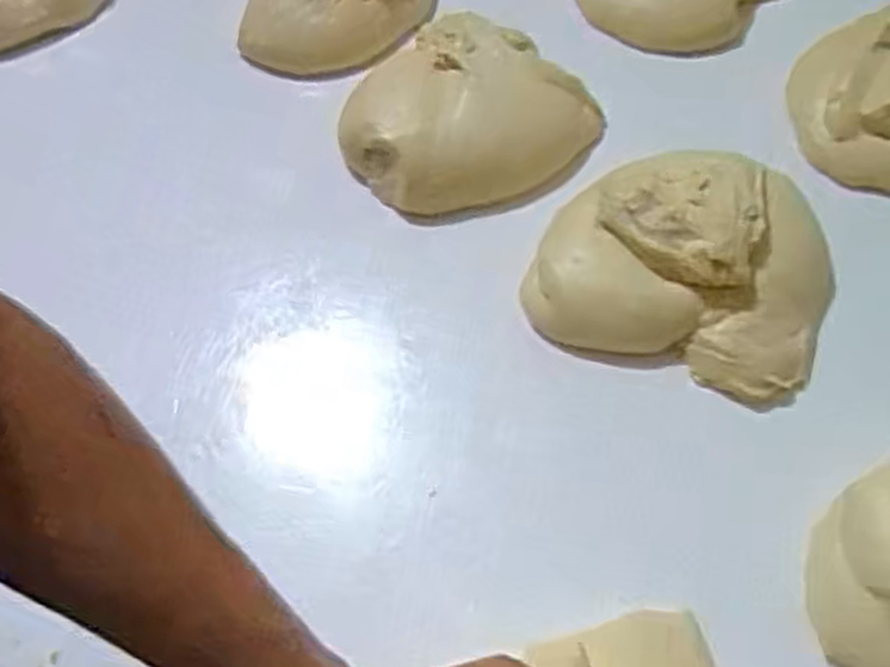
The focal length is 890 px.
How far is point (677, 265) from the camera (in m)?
0.616
